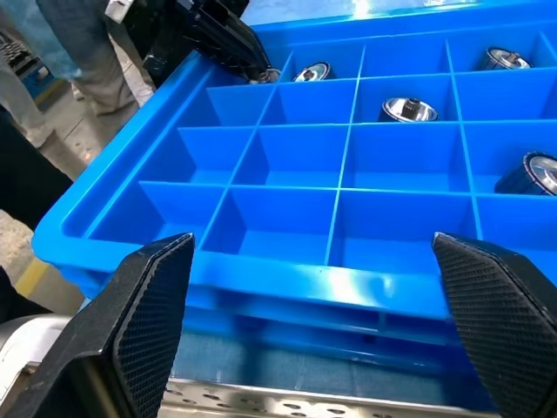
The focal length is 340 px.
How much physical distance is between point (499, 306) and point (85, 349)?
80 millimetres

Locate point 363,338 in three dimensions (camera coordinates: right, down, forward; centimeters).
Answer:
(3.5, 5.0, 13.6)

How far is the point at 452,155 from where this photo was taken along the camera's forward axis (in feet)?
0.600

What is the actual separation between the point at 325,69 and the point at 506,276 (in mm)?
217

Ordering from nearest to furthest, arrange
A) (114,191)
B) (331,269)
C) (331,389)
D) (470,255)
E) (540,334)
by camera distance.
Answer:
(540,334) < (470,255) < (331,269) < (331,389) < (114,191)

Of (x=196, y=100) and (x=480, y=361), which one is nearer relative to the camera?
(x=480, y=361)

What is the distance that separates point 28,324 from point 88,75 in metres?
1.002

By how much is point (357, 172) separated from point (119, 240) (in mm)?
137

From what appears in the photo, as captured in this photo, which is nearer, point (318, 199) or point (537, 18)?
point (318, 199)

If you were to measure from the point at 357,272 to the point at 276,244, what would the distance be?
0.080 metres

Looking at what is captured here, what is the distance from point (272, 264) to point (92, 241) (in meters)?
0.076

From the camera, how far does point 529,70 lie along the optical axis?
0.186 meters

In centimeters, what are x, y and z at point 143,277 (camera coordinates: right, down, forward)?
(-2.7, 1.4, 7.2)

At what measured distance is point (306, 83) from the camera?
22.2 centimetres

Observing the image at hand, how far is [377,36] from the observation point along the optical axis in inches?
9.63

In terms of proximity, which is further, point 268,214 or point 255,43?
point 255,43

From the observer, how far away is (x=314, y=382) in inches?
5.58

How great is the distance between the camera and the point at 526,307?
0.064m

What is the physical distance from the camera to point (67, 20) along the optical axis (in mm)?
933

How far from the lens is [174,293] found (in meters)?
0.085

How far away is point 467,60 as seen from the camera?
0.786 feet

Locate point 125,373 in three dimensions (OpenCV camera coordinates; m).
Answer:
(-0.026, 0.028, 0.061)

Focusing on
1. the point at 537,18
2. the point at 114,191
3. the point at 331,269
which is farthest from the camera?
the point at 537,18
